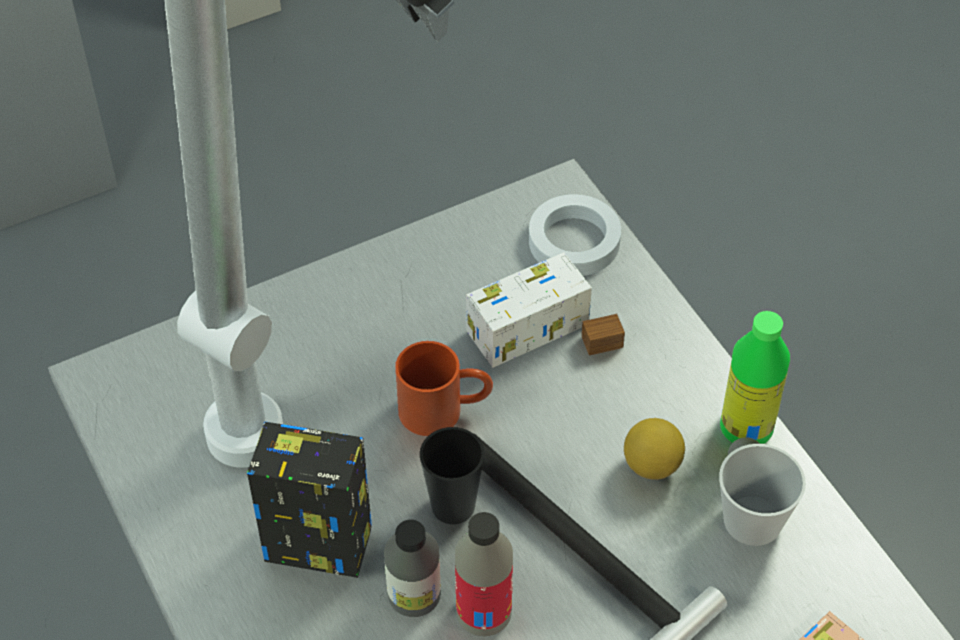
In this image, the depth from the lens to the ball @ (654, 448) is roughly 183 centimeters.
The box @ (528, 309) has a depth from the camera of 193 centimeters.
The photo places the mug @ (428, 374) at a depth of 193 centimeters.
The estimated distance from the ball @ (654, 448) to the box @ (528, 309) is 23 centimeters.
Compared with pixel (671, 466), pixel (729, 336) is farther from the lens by 118 centimeters.
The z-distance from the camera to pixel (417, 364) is 191 centimeters.
